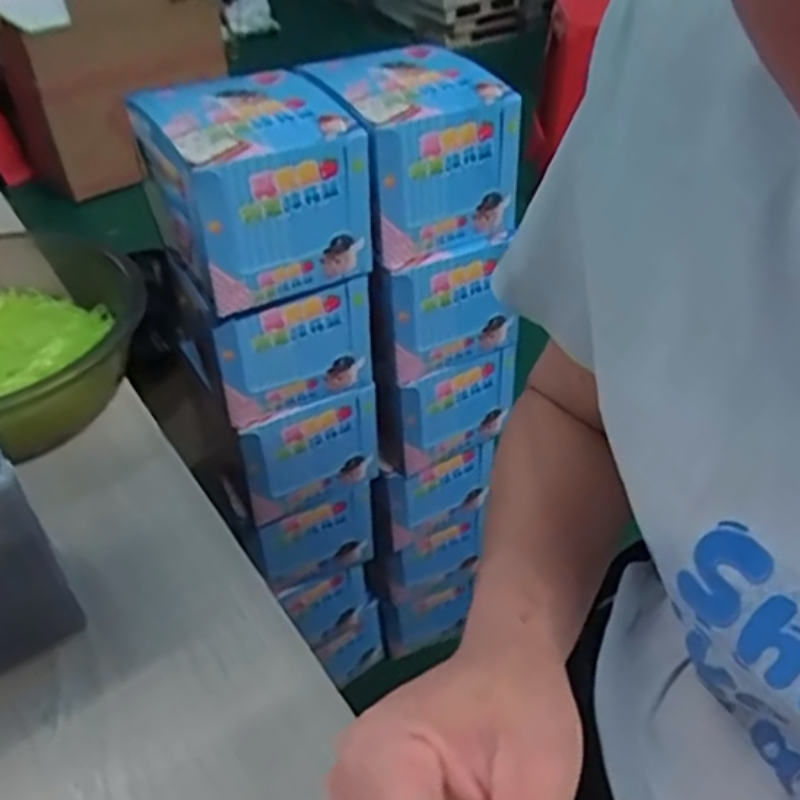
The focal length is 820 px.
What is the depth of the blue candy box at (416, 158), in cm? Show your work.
Opposite edges: (405, 46), (405, 268)
Real size ≈ 21.0 cm
Apparent size = 268 - 46 = 222 px
Depth = focal length · real size / apparent size = 820 · 21.0 / 222 = 77.6 cm
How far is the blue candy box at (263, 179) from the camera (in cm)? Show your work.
Opposite edges: (222, 77), (276, 302)
Real size ≈ 19.9 cm
Apparent size = √((276 - 222)² + (302 - 77)²) = 231 px
Depth = focal length · real size / apparent size = 820 · 19.9 / 231 = 70.6 cm
